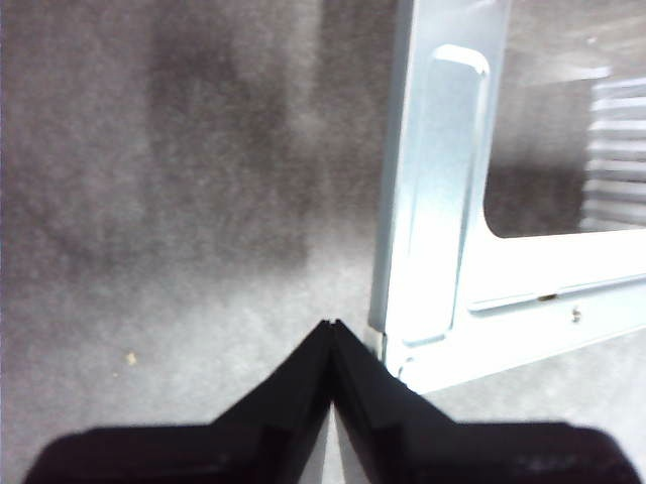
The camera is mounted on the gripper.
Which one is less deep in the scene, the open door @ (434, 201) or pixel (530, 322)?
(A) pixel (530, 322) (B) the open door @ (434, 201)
B
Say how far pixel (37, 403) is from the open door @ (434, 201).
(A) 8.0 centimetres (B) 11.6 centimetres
B
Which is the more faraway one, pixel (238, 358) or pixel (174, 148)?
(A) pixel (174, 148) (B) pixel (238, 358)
B
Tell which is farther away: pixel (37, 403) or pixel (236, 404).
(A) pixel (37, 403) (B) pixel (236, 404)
A
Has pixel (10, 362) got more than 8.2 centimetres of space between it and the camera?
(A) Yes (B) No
A
